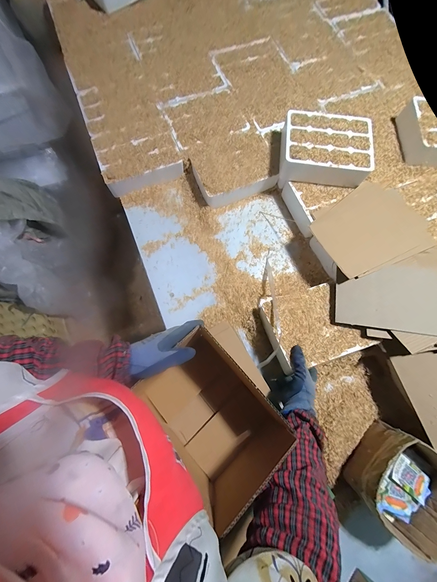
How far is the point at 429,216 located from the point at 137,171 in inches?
34.42

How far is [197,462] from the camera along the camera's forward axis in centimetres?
50.4

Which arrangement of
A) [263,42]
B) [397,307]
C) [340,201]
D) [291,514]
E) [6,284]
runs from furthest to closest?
[6,284]
[263,42]
[340,201]
[397,307]
[291,514]

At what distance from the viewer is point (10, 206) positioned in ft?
3.413

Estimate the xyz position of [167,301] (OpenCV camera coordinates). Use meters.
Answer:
(-0.146, 0.029, 0.669)

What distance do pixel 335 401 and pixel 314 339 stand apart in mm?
194

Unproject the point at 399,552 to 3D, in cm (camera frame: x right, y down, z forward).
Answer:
(42.3, 61.1, 54.6)

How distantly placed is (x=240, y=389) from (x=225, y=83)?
95.0cm

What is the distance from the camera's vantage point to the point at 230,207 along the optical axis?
0.754m

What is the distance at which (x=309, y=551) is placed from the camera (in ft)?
0.941

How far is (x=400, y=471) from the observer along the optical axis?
0.532m

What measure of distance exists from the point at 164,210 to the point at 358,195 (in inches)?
23.02

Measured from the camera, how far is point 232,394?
54.2 centimetres

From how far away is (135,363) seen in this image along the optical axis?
368mm

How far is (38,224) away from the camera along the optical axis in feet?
3.620

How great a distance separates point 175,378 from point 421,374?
1.878 ft

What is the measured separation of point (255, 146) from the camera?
2.389 feet

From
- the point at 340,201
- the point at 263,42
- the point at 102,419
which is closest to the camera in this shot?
the point at 102,419

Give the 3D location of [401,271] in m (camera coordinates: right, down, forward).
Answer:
(0.459, -0.050, 0.586)

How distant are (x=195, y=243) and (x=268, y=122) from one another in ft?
1.498

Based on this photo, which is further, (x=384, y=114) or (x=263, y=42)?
(x=263, y=42)

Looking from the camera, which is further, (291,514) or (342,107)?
(342,107)
